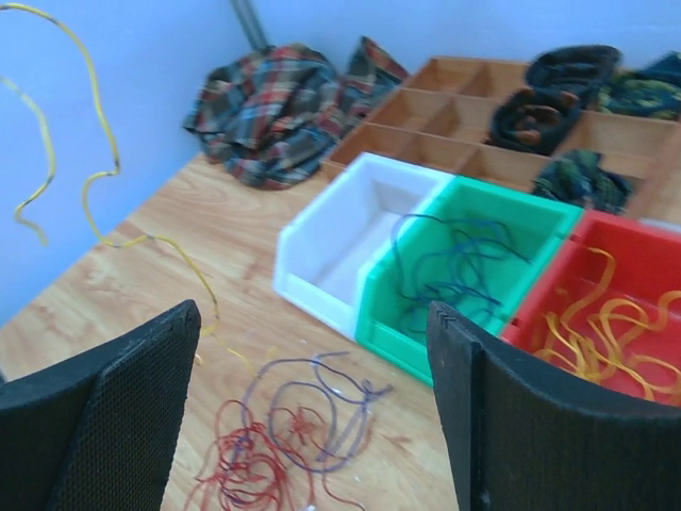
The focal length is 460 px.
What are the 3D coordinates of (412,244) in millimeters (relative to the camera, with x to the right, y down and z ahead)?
(63, -10, 408)

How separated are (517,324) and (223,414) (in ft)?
0.937

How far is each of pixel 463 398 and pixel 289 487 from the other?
317mm

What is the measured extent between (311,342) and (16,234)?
52.6 centimetres

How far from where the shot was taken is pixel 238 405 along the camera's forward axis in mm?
442

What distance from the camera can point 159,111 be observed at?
79.5cm

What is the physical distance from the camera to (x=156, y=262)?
64.5 cm

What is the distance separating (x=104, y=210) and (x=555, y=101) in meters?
0.700

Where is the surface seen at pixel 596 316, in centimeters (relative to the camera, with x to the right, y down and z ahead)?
(21.3, 5.1, 38.3)

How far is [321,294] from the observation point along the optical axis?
442 mm

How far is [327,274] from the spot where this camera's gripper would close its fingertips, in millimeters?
369

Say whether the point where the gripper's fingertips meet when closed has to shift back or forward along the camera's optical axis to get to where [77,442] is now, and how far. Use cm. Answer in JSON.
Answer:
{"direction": "back", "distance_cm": 7.3}

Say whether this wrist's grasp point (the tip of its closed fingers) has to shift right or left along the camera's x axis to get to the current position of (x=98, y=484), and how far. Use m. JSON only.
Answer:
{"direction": "left", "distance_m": 0.036}

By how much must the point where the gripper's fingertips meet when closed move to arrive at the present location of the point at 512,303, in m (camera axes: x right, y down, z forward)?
(0.133, 0.016, 0.185)

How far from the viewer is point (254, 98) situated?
2.442 ft

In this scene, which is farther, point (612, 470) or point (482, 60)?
point (482, 60)

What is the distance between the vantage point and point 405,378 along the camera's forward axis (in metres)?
0.408

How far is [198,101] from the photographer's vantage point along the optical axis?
83.5 cm

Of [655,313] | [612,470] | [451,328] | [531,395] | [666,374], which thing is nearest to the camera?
[612,470]

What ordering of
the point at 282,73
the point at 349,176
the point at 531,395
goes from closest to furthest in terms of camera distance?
the point at 531,395 < the point at 349,176 < the point at 282,73

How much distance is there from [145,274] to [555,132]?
54.3 cm

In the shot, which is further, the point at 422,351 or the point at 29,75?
the point at 29,75

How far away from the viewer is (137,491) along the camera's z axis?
0.327ft

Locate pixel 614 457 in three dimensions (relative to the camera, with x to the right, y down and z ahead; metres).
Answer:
(0.031, 0.023, 0.052)

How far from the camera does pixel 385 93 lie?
0.717 metres

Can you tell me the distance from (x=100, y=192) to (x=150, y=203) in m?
0.089
